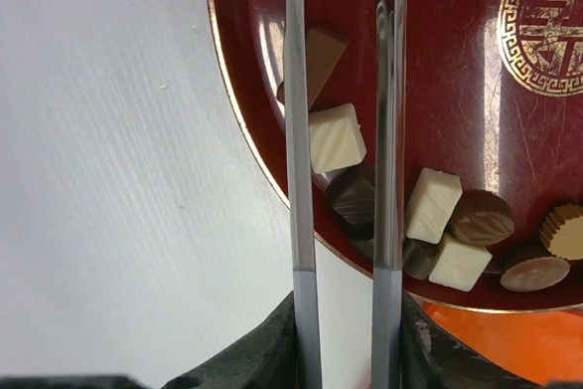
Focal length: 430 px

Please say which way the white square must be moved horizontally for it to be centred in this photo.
Left
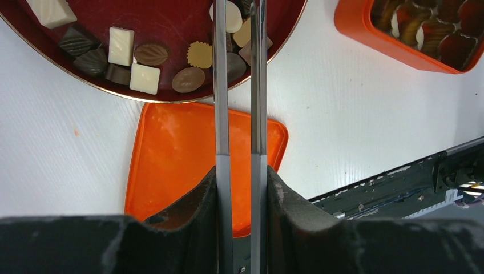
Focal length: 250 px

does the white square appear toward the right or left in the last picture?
Left
